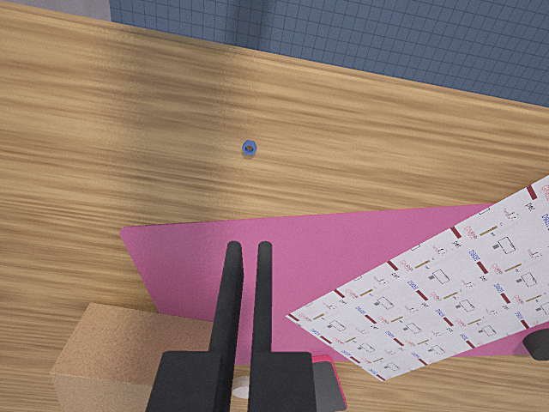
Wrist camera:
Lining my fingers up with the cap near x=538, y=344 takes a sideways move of 317 mm right.
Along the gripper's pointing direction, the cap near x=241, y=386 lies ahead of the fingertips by 105 mm.
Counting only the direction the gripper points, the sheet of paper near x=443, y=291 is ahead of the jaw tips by 119 mm.
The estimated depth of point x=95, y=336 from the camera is 317 mm.
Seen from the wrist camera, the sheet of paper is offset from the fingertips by 189 mm right.
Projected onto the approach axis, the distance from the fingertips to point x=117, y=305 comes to 122 mm.
